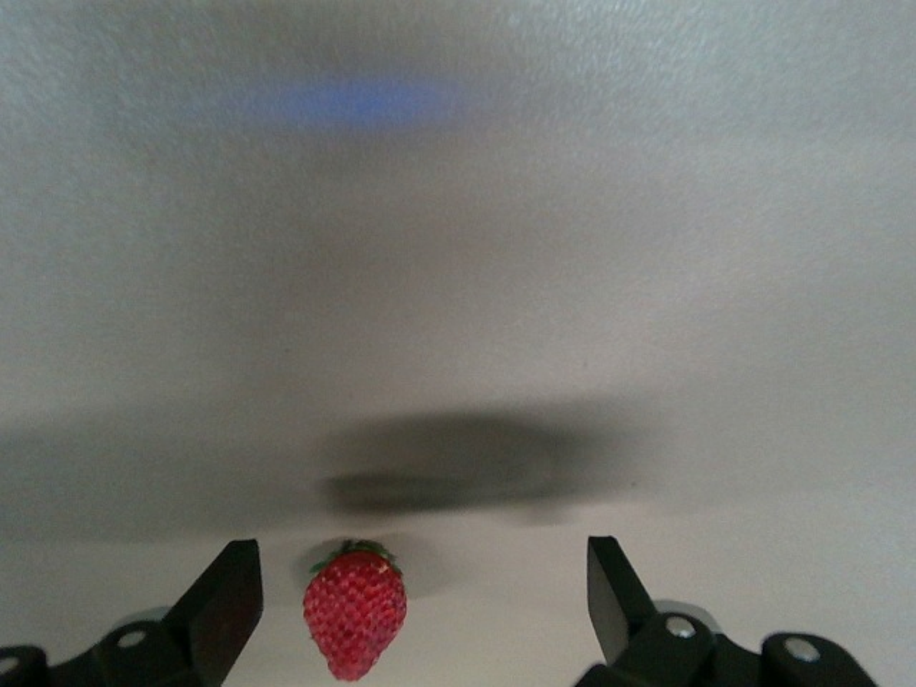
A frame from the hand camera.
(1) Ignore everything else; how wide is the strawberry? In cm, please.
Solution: approx. 2.9 centimeters
